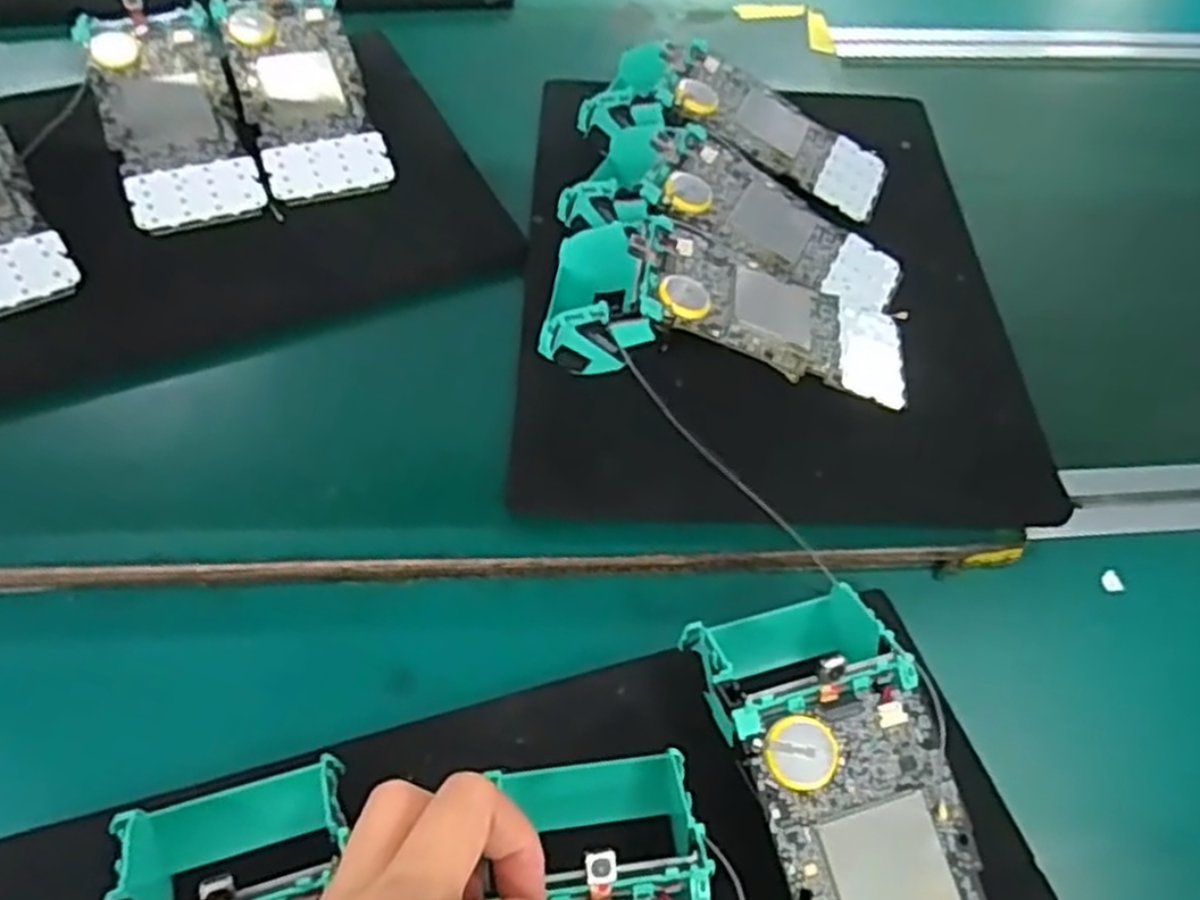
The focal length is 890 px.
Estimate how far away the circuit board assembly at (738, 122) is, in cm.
51.4
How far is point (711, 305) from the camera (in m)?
0.40
